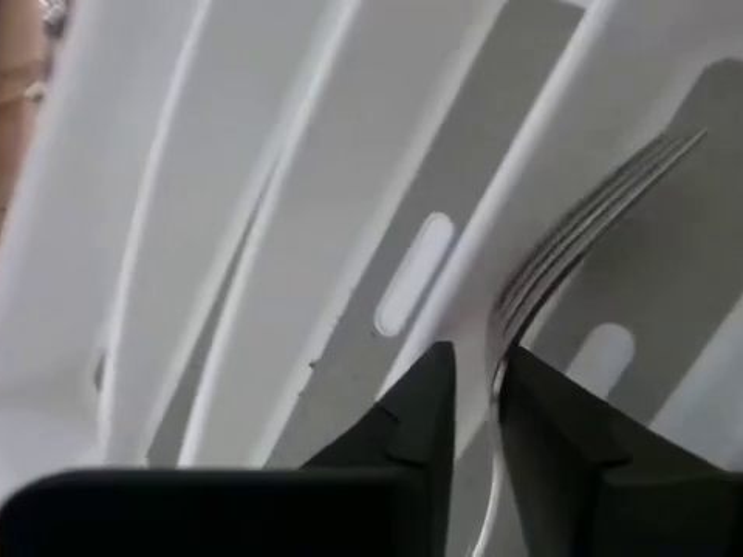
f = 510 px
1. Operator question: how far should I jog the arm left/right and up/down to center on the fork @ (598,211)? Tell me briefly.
Move 29mm to the right and 29mm up.
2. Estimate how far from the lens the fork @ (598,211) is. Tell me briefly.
It's 120mm away.
